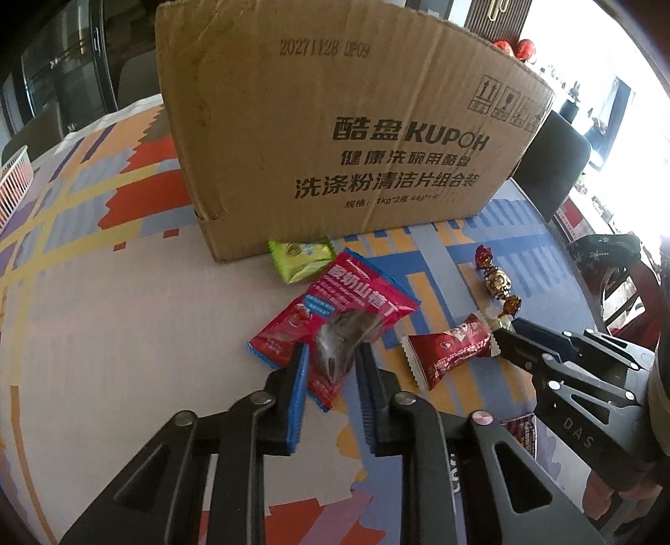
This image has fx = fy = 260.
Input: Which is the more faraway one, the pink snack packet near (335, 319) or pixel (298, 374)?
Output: pink snack packet near (335, 319)
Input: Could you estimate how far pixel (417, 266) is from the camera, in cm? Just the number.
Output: 18
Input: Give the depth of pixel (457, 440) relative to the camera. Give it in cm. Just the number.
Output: 6
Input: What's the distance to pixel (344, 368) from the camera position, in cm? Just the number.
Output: 12
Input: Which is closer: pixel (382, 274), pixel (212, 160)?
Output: pixel (212, 160)
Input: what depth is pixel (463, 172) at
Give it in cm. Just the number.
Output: 15
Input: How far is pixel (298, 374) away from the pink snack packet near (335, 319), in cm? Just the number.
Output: 4
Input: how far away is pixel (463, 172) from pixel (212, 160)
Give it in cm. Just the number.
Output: 15
